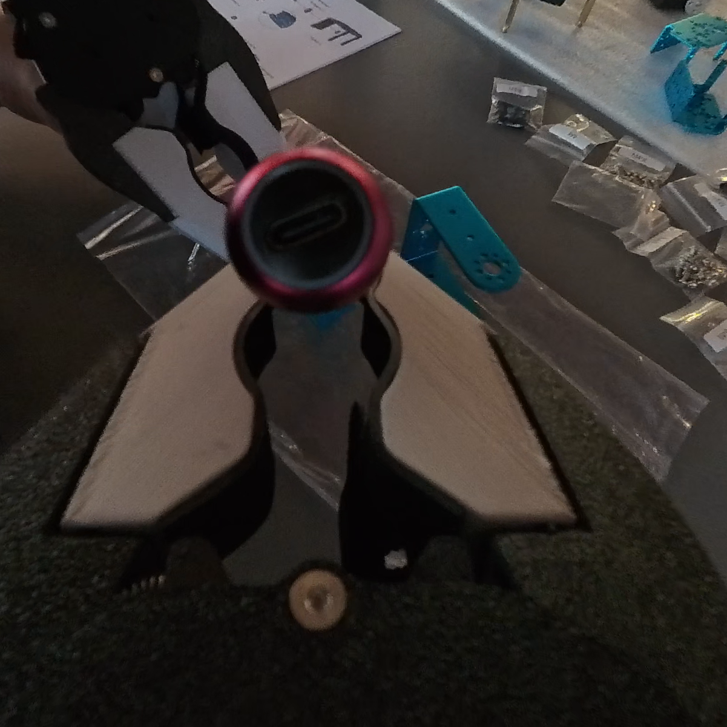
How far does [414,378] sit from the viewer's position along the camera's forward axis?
3.43 inches

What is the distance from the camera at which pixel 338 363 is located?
0.256 metres

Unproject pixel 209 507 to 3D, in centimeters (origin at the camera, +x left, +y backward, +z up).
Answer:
(2.2, -6.9, -1.8)

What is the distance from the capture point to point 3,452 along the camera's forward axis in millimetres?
220

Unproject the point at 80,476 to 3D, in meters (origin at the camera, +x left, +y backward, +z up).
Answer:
(0.040, -0.069, -0.015)

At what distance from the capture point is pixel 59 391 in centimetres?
23.5

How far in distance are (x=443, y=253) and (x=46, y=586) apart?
0.877ft

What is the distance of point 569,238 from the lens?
30.7 centimetres

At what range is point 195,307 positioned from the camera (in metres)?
0.099

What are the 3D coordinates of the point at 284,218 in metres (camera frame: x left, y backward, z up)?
(0.013, -0.073, 0.024)

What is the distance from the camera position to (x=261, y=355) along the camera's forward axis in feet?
0.351

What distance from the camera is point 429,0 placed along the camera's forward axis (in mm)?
412

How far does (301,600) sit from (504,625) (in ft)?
0.069

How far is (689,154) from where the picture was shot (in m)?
0.344
